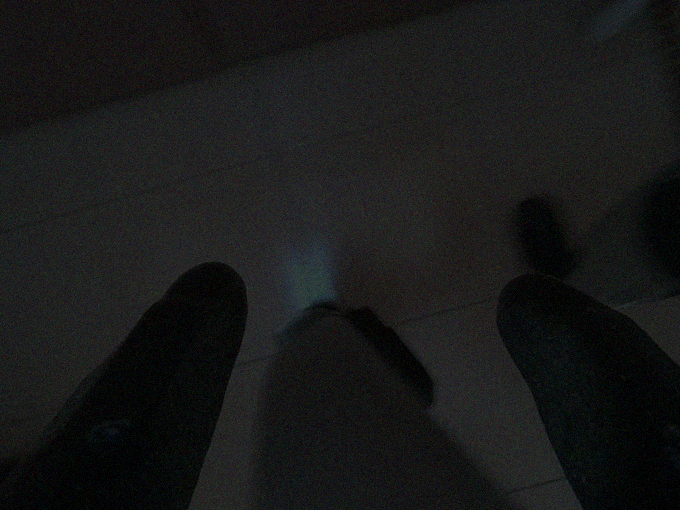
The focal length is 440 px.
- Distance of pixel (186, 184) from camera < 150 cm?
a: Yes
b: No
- a
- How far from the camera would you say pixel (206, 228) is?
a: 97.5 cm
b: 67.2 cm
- b
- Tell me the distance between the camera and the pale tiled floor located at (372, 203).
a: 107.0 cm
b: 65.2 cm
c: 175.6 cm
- b
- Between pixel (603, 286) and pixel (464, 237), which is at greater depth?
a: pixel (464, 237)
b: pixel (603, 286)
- a
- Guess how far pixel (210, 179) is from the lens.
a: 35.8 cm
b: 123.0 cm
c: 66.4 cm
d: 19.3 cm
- c
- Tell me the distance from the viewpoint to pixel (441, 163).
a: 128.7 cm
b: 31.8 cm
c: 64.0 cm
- c
